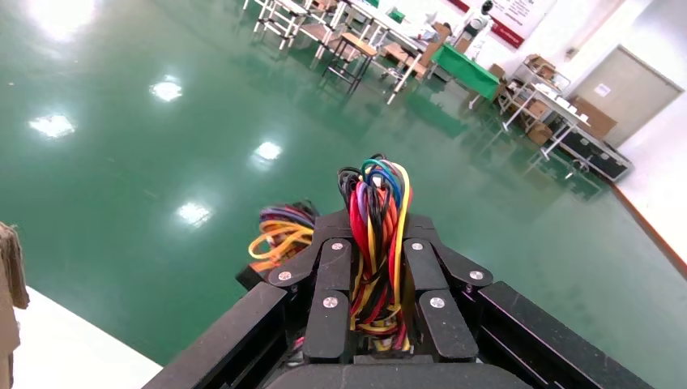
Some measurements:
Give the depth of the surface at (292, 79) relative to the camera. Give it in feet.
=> 10.0 feet
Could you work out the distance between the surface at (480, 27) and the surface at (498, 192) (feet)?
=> 7.6 feet
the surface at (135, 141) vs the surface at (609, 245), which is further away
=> the surface at (609, 245)
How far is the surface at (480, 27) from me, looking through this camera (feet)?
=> 14.5 feet
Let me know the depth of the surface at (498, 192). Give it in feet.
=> 11.5 feet
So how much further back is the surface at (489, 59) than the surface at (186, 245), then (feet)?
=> 11.8 feet
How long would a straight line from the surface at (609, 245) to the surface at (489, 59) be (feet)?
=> 9.5 feet
